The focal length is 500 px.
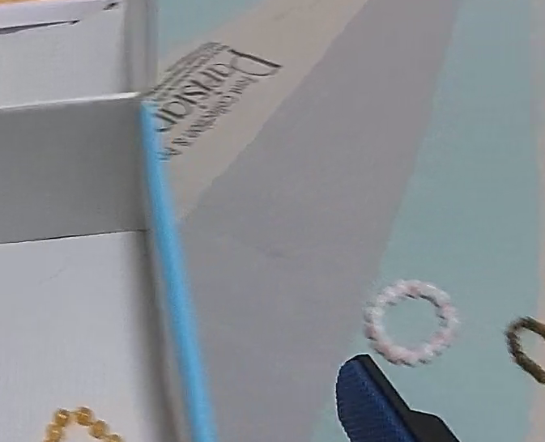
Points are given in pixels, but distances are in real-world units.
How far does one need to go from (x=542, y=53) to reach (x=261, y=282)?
2.312 feet

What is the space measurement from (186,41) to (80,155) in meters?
0.345

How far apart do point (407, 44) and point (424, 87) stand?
0.113m

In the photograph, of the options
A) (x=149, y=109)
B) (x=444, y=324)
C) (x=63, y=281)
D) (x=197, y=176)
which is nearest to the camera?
(x=149, y=109)

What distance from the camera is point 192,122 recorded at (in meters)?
0.468

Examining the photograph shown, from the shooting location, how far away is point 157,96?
0.492 meters

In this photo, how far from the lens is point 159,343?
302 mm

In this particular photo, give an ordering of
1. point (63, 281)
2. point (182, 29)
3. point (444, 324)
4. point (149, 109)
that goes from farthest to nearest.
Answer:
1. point (182, 29)
2. point (444, 324)
3. point (63, 281)
4. point (149, 109)

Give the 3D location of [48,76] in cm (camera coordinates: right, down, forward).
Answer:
(-22.0, -15.0, 45.4)

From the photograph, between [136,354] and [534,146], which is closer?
[136,354]

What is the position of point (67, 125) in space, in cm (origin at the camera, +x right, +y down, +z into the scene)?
(-11.9, -5.8, 27.2)

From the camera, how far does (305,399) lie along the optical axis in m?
0.296

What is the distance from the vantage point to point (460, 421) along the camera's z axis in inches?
11.81

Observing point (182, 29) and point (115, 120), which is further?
point (182, 29)

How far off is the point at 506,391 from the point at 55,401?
30.6cm

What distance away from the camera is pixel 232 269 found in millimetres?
354

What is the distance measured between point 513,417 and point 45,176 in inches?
14.23

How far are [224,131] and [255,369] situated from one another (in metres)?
0.242

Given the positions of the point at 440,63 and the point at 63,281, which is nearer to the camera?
the point at 63,281

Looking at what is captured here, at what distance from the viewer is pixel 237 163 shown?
436 mm

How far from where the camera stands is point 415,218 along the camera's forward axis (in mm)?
426

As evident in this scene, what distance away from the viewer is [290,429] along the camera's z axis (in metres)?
0.282

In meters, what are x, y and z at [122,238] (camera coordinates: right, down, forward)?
(-0.108, 0.013, 0.350)
